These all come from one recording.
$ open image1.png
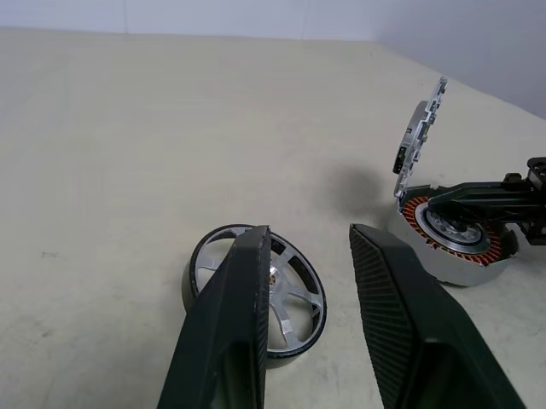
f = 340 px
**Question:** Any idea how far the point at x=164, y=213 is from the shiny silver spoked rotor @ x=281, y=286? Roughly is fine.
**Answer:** Around 11 centimeters, point to point.

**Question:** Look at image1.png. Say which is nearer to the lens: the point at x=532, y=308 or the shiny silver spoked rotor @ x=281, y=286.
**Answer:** The shiny silver spoked rotor @ x=281, y=286 is closer to the camera.

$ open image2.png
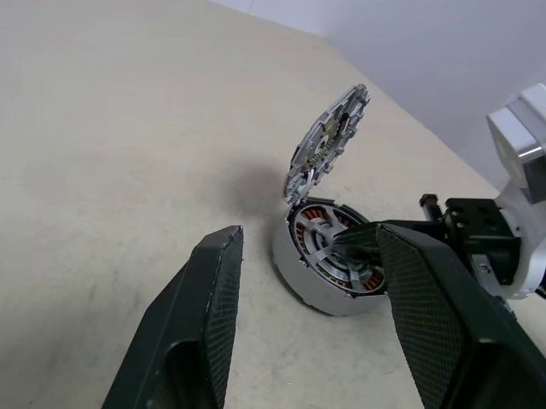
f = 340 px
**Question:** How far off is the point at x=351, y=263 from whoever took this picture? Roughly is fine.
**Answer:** It's 24 centimeters away.

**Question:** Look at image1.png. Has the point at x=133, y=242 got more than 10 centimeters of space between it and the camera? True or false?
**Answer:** True

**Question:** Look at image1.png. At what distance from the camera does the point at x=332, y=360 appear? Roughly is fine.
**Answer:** Roughly 18 centimeters.

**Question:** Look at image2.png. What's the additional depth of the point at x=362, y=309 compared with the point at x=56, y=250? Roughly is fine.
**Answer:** 5 centimeters, approximately.

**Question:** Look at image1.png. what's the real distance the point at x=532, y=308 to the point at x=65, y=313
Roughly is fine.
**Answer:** That's roughly 30 centimeters.

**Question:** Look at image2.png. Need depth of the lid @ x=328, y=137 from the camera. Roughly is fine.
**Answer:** That's 23 centimeters.

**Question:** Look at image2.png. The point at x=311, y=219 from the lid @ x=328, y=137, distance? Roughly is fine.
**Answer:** Just about 7 centimeters.

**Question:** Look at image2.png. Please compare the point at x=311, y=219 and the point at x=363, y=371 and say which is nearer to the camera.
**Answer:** Closer: the point at x=363, y=371

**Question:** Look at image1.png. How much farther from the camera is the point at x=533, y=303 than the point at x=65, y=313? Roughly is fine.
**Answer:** About 6 centimeters further away.

